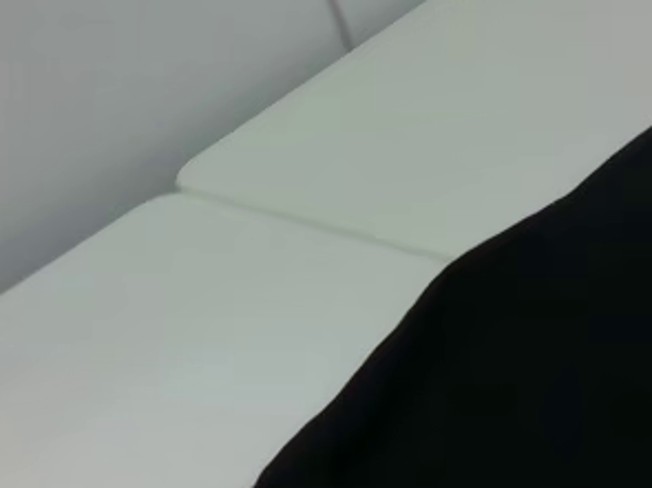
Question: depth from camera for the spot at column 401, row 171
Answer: About 71.9 cm.

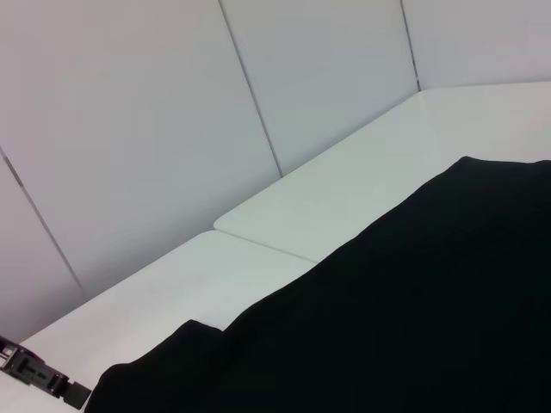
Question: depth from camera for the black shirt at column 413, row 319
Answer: About 48.2 cm.

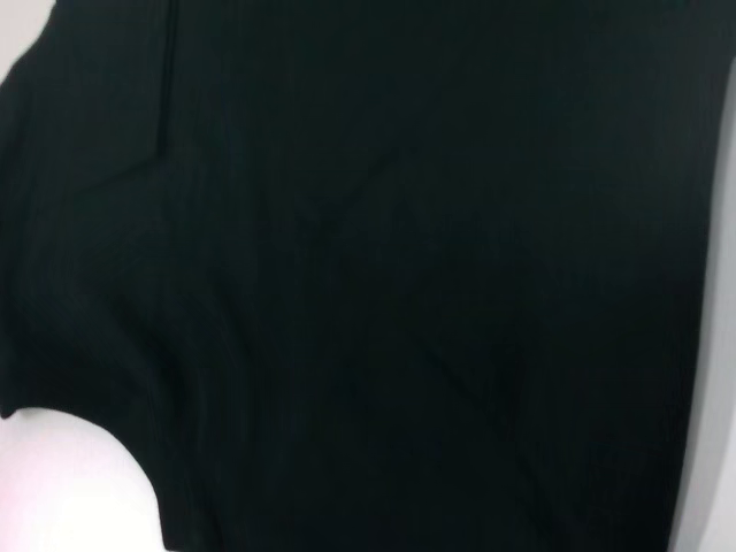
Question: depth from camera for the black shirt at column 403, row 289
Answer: About 29.9 cm.

